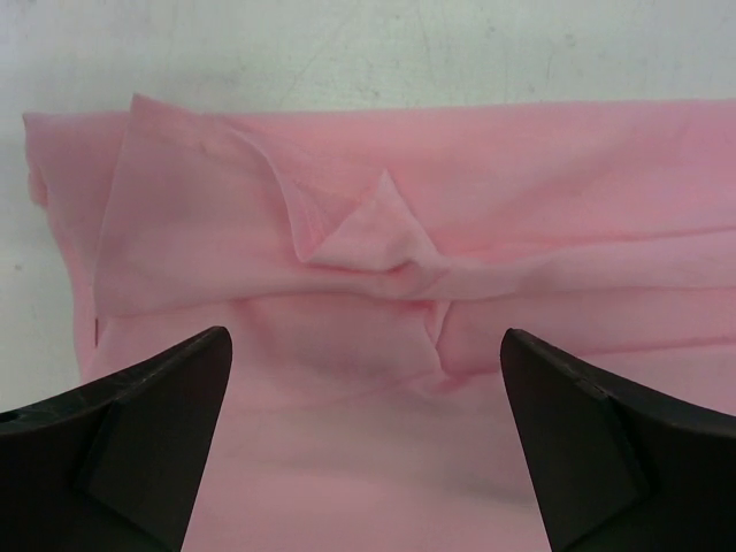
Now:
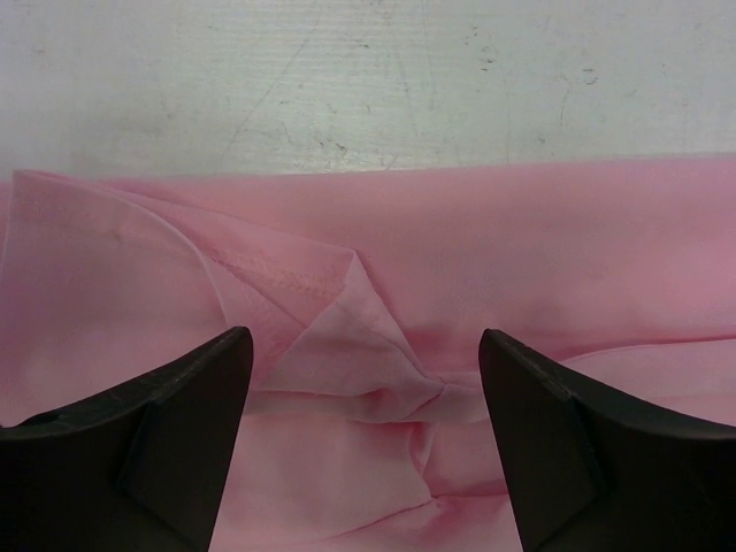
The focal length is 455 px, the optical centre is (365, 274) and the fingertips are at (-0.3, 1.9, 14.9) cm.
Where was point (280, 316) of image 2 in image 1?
[323, 216]
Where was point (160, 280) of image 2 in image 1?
[236, 188]
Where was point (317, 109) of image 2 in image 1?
[358, 64]
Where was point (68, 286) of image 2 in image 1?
[166, 189]
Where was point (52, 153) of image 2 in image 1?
[153, 92]
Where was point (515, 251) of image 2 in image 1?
[512, 172]
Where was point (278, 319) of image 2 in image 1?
[322, 218]
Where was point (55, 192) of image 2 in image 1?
[160, 114]
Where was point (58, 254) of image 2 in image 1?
[160, 163]
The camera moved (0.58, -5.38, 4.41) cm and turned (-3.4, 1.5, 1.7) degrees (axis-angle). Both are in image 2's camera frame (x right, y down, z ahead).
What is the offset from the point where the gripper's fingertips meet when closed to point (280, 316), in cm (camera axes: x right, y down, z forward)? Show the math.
Same point in image 1: (323, 216)
Lens distortion: small
Without the rotation = (323, 216) rotated by (3.4, -1.5, -1.7) degrees = (308, 190)
Shift in y = 190 - 316 = -126 px
Pixels from centre = 190 - 274 = -84 px
Depth = (focal length * move down - pixels from centre * move ahead) / shift = (455 * (-5.38) - (-84) * 4.41) / (-126) = (-2447.9 - (-370.44)) / (-126) = -2077.46 / (-126) = 16.5 cm
Right of the camera = (x - centre x) * depth / focal length = (280 - 365) * 16.5 / 455 = -3.1 cm
Down from the camera = (y - centre y) * depth / focal length = (316 - 274) * 16.5 / 455 = 1.5 cm
From the fingertips = (right, down, depth) - fingertips = (-3.1, 1.5, 16.5) - (-0.3, 1.9, 14.9) = (-2.8, -0.4, 1.6) cm
Would closing now pinch that exact spot? maybe
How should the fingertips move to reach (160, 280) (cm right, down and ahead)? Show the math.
Same point in image 1: (236, 188)
Lens distortion: small
Without the rotation = (236, 188) rotated by (3.4, -1.5, -1.7) degrees = (218, 163)
Shift in y = 163 - 280 = -117 px
Pixels from centre = 163 - 274 = -111 px
Depth = (focal length * move down - pixels from centre * move ahead) / shift = (455 * (-5.38) - (-111) * 4.41) / (-117) = (-2447.9 - (-489.51)) / (-117) = -1958.39 / (-117) = 16.7 cm
Right of the camera = (x - centre x) * depth / focal length = (160 - 365) * 16.7 / 455 = -7.5 cm
Down from the camera = (y - centre y) * depth / focal length = (280 - 274) * 16.7 / 455 = 0.2 cm
From the fingertips = (right, down, depth) - fingertips = (-7.5, 0.2, 16.7) - (-0.3, 1.9, 14.9) = (-7.2, -1.7, 1.8) cm
Would closing now pinch that exact spot? no
